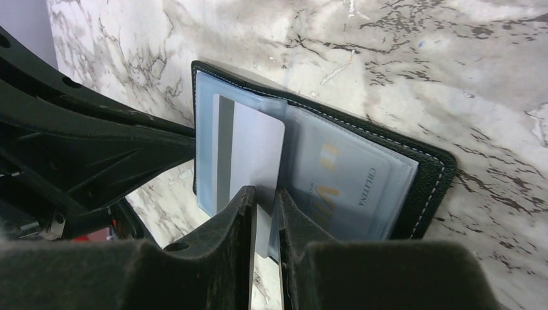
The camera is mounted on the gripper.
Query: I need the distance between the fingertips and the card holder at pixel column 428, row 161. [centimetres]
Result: roughly 8.0 centimetres
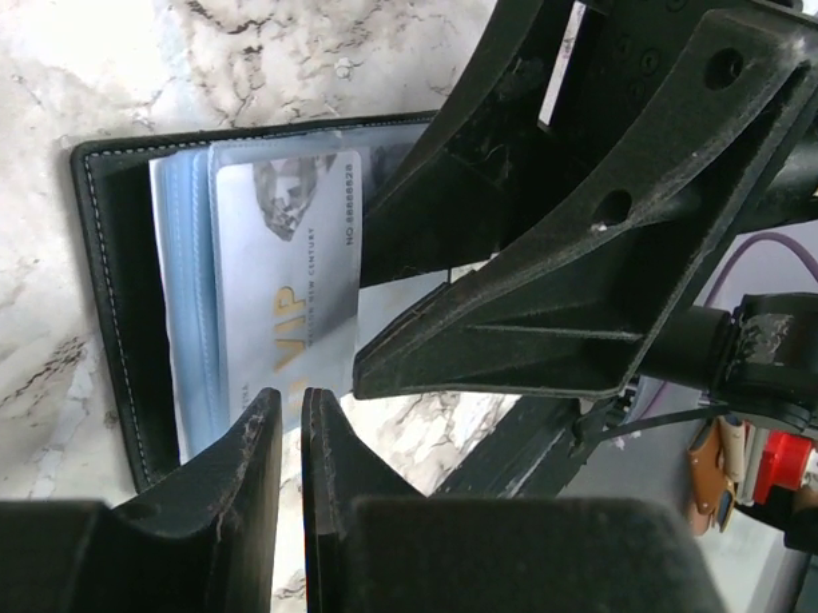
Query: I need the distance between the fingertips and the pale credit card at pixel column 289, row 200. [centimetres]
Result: roughly 5.5 centimetres
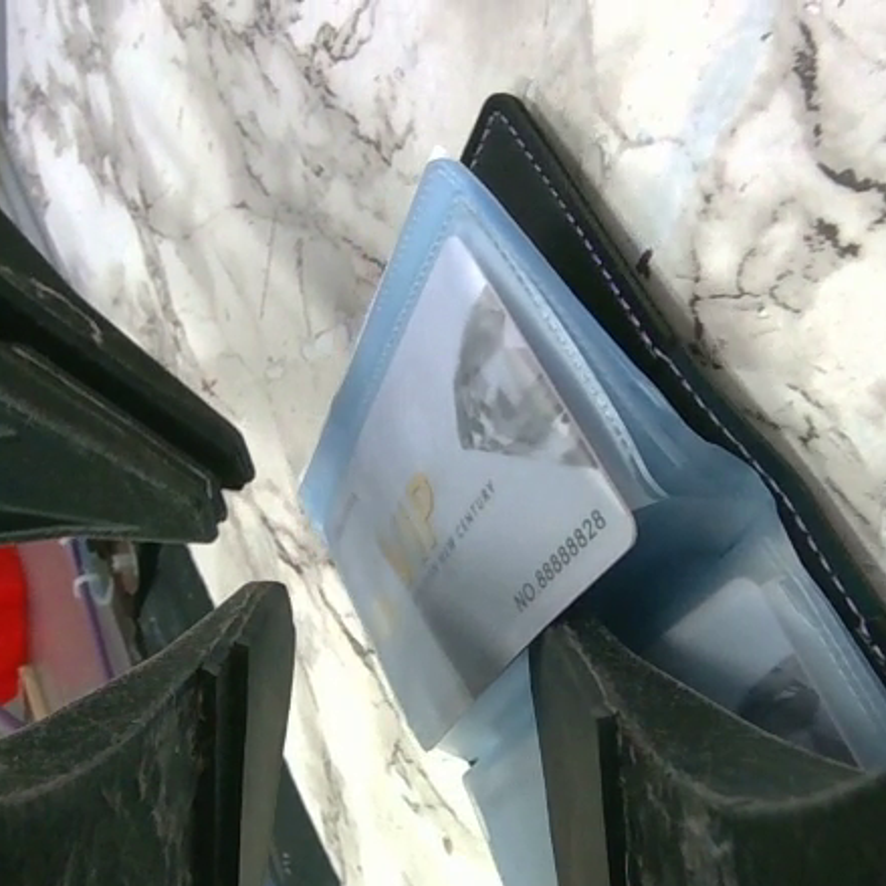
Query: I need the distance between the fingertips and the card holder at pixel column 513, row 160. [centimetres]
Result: roughly 7.5 centimetres
